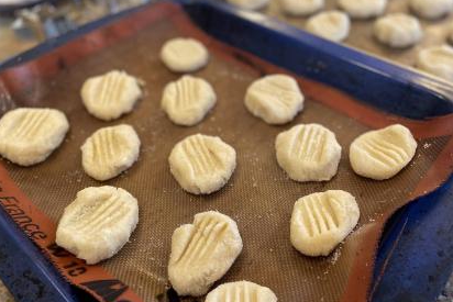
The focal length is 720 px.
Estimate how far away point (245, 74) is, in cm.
51.9
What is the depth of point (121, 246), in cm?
42.5
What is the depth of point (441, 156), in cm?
42.9
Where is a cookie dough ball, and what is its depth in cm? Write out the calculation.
Pixel: (202, 253)
Edges: (177, 292), (227, 215)
Apparent span = sqrt((227 - 177)**2 + (292 - 215)**2) = 92 px
Real span ~ 5.3 cm
Depth = focal length * real span / apparent span = 720 * 5.3 / 92 = 41.5 cm
